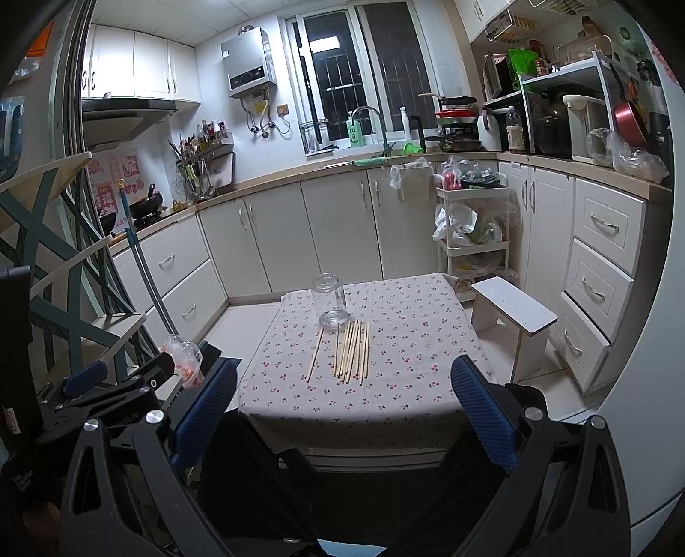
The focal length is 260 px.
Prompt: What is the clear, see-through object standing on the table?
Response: A glass jar

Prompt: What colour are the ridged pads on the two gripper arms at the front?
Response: Blue

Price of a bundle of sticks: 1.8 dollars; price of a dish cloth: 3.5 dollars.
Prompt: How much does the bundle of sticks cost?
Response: The bundle of sticks costs 1.8 dollars.

Prompt: What's the range from the camera to the chopsticks at [353, 351], in feet? No need to be exact. Leave out the unit.
Response: 2

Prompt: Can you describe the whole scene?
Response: This is a kitchen with pale cabinets and a long counter running around the walls beneath a window. In the middle is a table with a patterned cloth, holding a jar and a group of thin sticks. Dark mechanical parts with blue pads reach in from the bottom of the view.

Prompt: Which is nearer to the camera, would you say: the small white stool at [514, 313] or pixel [189, 315]?
Response: small white stool at [514, 313]

